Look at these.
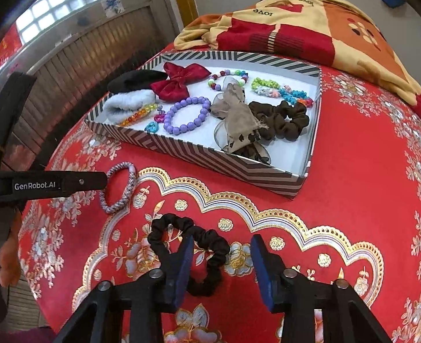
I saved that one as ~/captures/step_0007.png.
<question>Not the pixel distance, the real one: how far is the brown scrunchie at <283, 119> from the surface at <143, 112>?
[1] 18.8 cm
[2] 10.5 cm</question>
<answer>[1] 18.8 cm</answer>
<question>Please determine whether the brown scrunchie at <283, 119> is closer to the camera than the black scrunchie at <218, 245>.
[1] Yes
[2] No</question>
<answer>[2] No</answer>
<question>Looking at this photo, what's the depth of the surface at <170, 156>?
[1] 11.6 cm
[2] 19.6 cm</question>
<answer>[2] 19.6 cm</answer>
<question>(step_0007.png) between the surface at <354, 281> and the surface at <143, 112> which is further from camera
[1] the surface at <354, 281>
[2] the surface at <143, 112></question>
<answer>[2] the surface at <143, 112></answer>
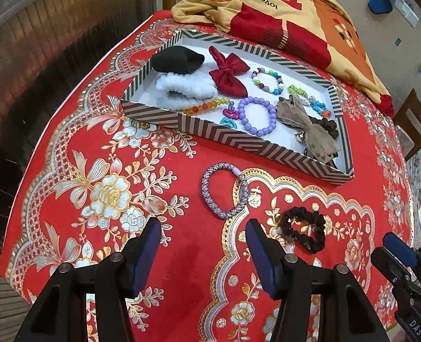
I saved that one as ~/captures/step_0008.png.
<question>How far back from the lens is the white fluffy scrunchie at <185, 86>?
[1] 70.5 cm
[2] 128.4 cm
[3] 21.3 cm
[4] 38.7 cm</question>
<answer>[3] 21.3 cm</answer>
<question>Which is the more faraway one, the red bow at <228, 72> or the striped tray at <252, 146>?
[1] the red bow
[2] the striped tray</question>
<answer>[1] the red bow</answer>
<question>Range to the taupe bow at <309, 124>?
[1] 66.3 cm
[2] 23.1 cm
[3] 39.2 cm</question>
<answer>[2] 23.1 cm</answer>
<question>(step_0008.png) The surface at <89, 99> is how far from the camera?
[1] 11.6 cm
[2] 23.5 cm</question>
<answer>[2] 23.5 cm</answer>
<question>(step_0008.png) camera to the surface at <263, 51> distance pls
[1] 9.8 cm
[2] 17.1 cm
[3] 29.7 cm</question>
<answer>[3] 29.7 cm</answer>
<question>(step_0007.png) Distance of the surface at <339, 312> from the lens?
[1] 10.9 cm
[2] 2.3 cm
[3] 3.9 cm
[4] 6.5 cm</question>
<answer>[3] 3.9 cm</answer>
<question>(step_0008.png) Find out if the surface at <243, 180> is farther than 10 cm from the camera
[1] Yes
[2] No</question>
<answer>[1] Yes</answer>
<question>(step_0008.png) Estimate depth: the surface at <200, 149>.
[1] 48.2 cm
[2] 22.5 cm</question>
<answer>[2] 22.5 cm</answer>
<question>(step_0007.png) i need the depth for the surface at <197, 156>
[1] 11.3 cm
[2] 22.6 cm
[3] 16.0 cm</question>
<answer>[3] 16.0 cm</answer>
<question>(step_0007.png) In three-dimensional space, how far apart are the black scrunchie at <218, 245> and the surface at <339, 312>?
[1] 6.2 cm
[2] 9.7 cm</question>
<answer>[2] 9.7 cm</answer>
